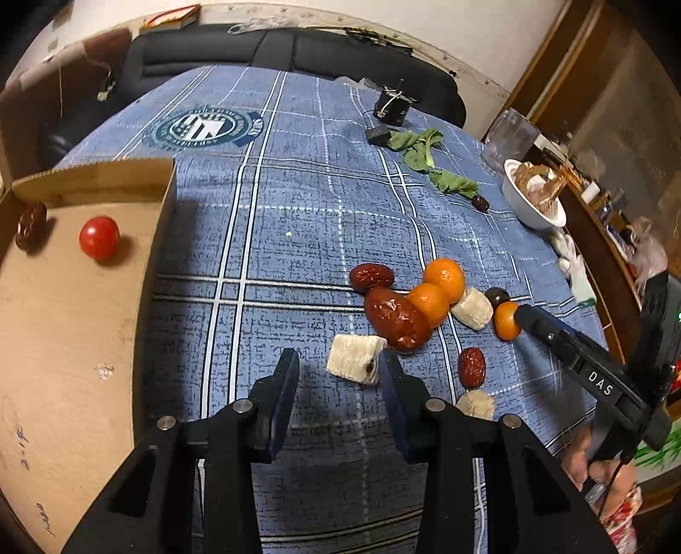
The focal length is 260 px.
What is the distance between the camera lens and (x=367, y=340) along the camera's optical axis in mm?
132

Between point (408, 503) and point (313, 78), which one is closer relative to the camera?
point (408, 503)

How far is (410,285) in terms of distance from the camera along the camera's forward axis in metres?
0.199

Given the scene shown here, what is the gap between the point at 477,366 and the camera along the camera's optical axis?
0.516 ft

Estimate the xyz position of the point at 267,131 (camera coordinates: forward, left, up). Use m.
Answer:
(0.266, 0.086, 0.187)

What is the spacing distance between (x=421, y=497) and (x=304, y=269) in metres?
0.169

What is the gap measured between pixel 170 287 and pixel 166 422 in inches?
3.93

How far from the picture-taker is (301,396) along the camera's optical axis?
13.3 cm

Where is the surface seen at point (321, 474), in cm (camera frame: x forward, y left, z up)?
(11.1, 0.9, -9.8)

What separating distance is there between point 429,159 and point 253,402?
1.235ft

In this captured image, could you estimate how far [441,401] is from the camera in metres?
0.076

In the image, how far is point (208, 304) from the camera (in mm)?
143

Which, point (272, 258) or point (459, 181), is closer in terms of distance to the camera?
point (272, 258)

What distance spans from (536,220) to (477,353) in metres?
0.306

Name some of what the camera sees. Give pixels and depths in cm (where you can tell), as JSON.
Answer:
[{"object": "blue checked tablecloth", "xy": [298, 222], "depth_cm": 19.8}, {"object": "pale chunk", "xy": [356, 359], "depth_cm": 13.1}, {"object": "date", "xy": [31, 220]}, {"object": "tomato", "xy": [99, 238]}, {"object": "cardboard box", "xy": [64, 320]}]

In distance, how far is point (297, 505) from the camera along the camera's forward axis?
9.8 cm

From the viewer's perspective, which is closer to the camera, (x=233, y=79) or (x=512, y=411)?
(x=512, y=411)

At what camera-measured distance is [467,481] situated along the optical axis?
0.143 ft
